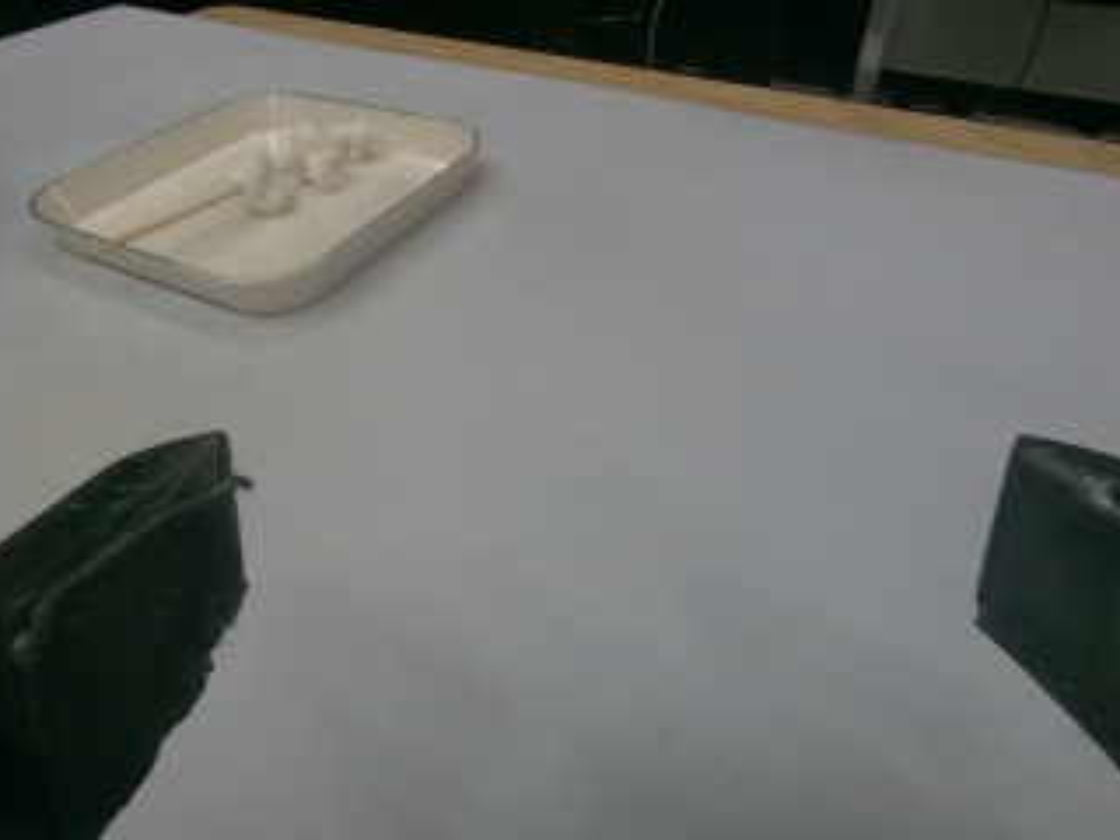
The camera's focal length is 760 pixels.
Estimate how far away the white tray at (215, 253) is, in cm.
33.3
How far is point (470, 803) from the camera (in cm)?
14.8
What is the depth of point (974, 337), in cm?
25.0
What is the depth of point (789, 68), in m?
1.676
